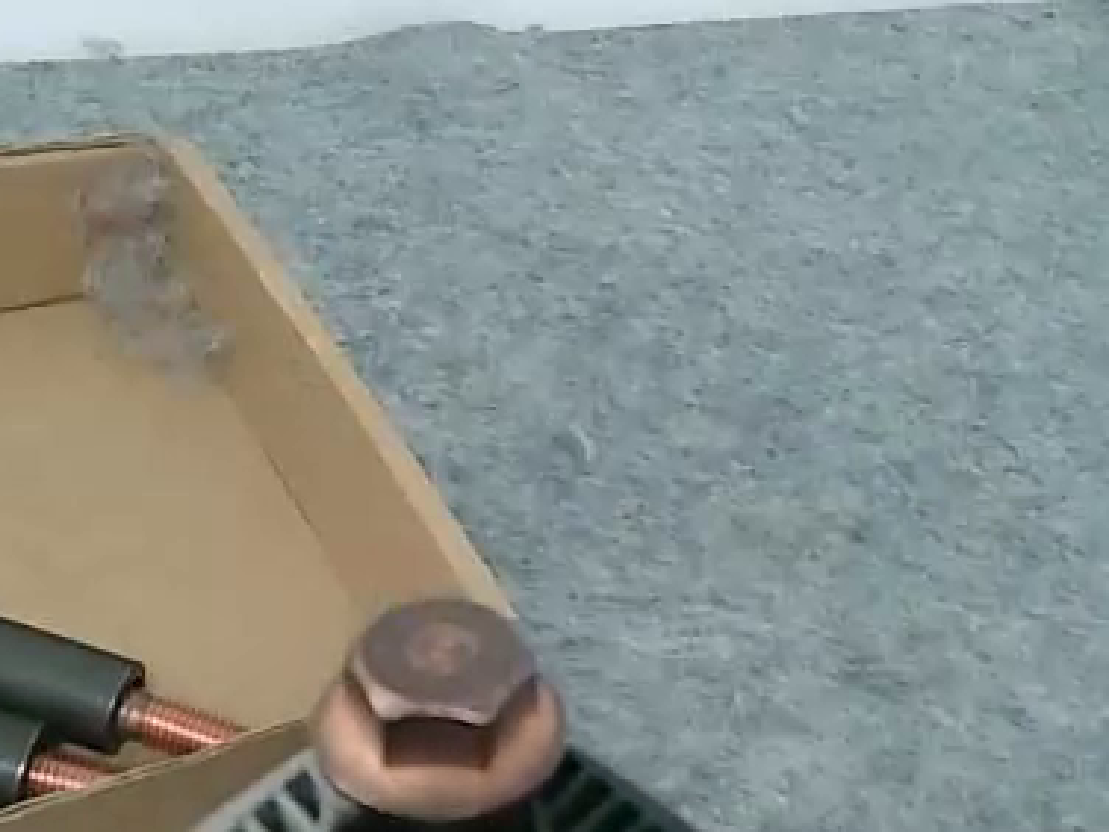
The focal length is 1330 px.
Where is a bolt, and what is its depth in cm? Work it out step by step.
Position in the image: (443, 706)
Opposite edges: (437, 600), (437, 818)
Span in the image = 818 - 600 = 218 px
True span ~ 1.8 cm
Depth = focal length * true span / span in the image = 1330 * 1.8 / 218 = 11.0 cm
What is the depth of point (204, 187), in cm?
28.8
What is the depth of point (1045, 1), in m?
0.589
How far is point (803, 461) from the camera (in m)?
0.337
